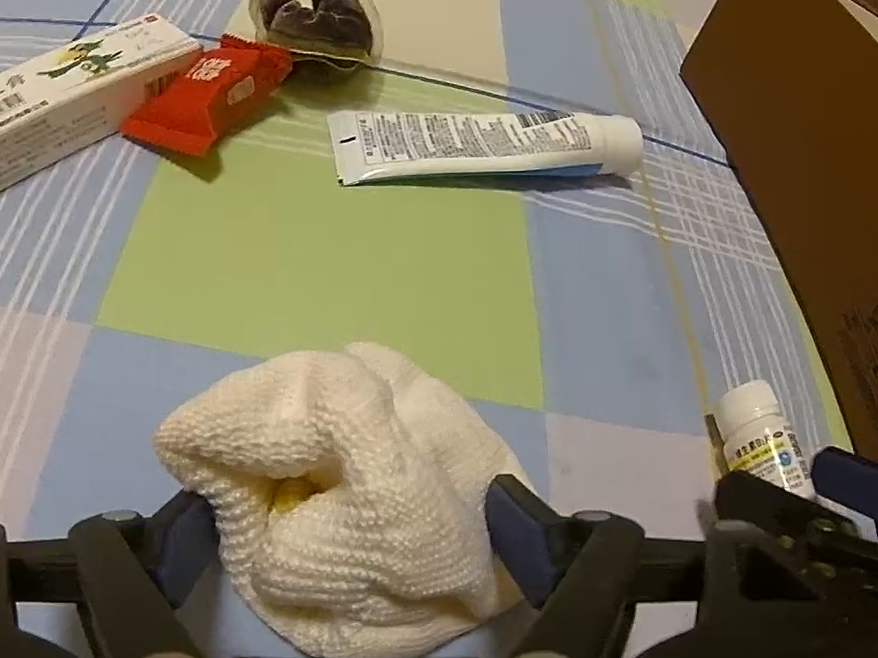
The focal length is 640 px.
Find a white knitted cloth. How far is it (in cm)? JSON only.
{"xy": [363, 557], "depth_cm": 12.3}
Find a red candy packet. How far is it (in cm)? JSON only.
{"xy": [230, 79], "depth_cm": 22.4}
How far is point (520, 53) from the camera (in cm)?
32.1
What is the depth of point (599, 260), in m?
0.244
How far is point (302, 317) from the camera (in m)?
0.203
